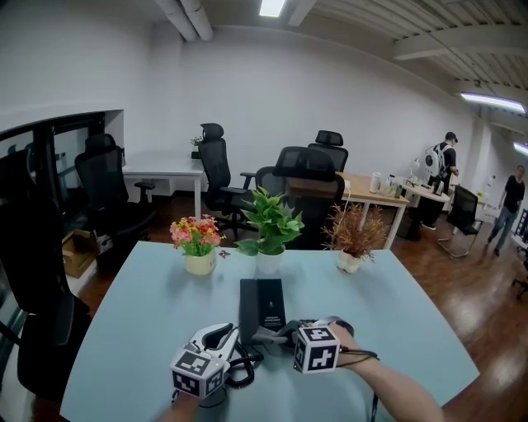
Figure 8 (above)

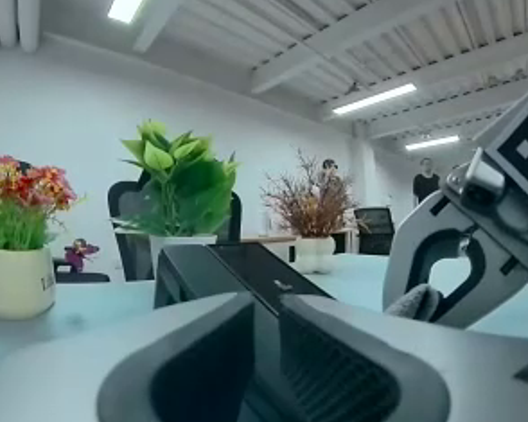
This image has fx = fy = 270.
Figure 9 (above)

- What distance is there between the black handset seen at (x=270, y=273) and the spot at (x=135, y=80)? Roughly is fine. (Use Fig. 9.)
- 3.5 meters.
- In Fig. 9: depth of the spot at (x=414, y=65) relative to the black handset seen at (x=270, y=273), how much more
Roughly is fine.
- 3.4 meters.
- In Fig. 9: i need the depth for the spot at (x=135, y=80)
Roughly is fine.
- 2.9 meters.
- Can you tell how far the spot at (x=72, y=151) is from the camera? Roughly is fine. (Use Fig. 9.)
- 2.6 meters.
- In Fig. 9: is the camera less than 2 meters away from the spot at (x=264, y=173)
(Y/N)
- N.
